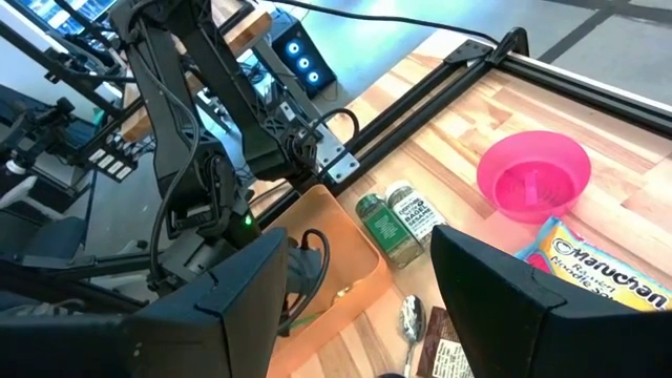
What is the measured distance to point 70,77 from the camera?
1.394 meters

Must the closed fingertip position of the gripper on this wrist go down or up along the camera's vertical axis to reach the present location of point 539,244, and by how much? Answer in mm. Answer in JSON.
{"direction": "down", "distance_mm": 42}

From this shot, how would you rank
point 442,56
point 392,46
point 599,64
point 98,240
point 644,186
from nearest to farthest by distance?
point 644,186
point 442,56
point 599,64
point 392,46
point 98,240

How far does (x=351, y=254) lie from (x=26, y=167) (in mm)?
1422

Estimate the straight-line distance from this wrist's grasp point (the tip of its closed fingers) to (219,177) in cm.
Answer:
28.0

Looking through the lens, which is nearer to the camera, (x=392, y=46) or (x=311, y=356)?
(x=311, y=356)

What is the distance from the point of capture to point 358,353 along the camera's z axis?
426mm

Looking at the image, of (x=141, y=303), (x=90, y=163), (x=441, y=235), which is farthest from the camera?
(x=90, y=163)

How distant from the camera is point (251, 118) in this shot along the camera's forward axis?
46.6 cm

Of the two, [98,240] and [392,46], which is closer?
[392,46]

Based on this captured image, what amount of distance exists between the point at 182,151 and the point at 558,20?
199.3cm

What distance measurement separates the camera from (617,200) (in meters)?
0.377

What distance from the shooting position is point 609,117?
17.03 inches

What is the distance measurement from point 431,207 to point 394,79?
1.173 feet

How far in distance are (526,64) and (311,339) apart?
0.518m

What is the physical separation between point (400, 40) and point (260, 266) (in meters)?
2.493

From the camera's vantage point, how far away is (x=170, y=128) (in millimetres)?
349

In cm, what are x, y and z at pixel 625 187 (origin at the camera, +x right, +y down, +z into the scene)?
(32.7, 0.0, 38.0)

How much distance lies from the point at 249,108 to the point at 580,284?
42.1cm

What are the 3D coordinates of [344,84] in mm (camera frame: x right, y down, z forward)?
(75, -703, 2345)

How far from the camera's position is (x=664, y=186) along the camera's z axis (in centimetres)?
36.2

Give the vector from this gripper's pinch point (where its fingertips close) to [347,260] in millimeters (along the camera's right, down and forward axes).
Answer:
(9, 91, 402)

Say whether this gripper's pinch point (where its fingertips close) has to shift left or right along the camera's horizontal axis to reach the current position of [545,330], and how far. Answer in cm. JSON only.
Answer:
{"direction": "right", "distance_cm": 2.6}

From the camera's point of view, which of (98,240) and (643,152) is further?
(98,240)

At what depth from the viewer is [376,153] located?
1.926 feet

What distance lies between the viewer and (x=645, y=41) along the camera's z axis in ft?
4.484

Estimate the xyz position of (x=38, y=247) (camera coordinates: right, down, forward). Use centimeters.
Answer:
(-177.0, 36.0, 202.6)
